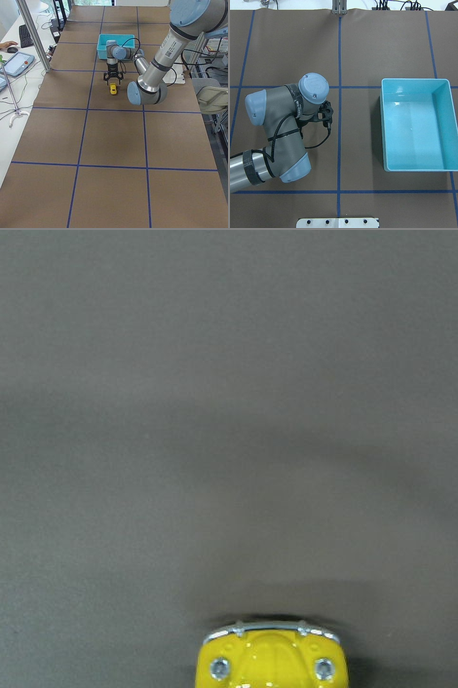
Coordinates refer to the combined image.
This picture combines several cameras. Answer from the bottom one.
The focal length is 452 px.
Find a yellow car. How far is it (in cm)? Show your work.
Position in the image: (269, 664)
Edges: (199, 653), (344, 653)
Apparent size = 344 - 199 = 145 px
True size ≈ 4.5 cm
Depth = focal length * true size / apparent size = 452 * 4.5 / 145 = 14.0 cm
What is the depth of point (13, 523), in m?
0.134
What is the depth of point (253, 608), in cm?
15.1
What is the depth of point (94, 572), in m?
0.143
